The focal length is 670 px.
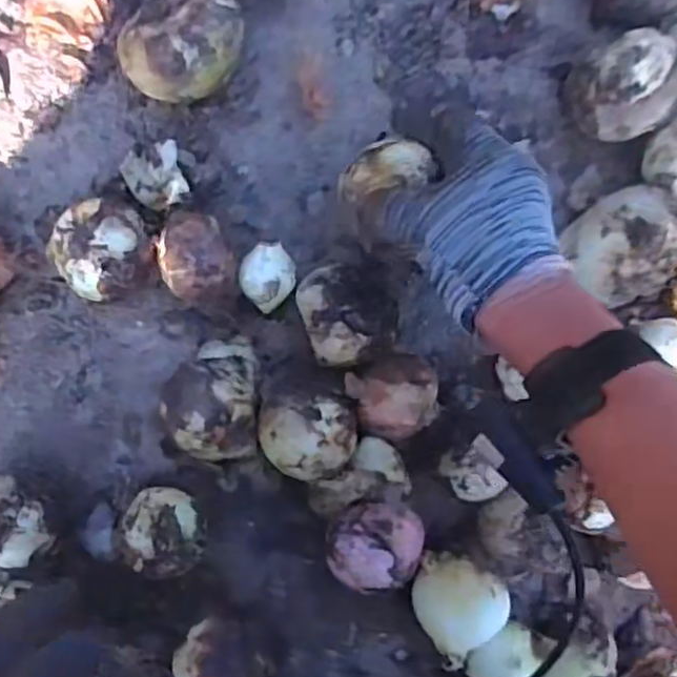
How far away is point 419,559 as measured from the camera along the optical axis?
0.447 m

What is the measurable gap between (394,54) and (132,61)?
0.613 feet

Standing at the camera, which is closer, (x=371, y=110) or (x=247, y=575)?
(x=247, y=575)

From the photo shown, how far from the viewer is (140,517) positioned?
0.397 m

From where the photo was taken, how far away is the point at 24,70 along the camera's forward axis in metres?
0.447

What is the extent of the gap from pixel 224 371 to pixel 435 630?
22.4 cm

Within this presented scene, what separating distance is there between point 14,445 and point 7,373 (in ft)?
0.159

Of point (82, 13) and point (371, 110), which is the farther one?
point (371, 110)

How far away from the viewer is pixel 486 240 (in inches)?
14.78

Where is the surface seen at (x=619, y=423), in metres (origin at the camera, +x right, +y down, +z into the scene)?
(0.121, 0.040, 0.314)

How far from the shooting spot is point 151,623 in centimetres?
42.6

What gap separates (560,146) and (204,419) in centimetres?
33.8

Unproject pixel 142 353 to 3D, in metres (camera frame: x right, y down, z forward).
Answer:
(-0.135, 0.012, 0.443)

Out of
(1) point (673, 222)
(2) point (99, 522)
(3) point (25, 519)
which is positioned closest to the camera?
(3) point (25, 519)

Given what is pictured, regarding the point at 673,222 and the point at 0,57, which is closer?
the point at 0,57

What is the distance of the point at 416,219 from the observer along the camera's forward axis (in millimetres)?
384

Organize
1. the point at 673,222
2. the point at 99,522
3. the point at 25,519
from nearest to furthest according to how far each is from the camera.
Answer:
the point at 25,519 → the point at 99,522 → the point at 673,222

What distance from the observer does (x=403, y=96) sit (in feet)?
1.690

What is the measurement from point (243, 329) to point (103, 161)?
0.148 metres

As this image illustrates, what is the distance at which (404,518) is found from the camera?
43.2 cm

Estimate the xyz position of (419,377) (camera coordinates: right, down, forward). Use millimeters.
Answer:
(50, 29, 448)

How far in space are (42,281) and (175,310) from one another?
9.1cm

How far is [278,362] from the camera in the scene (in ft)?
1.555
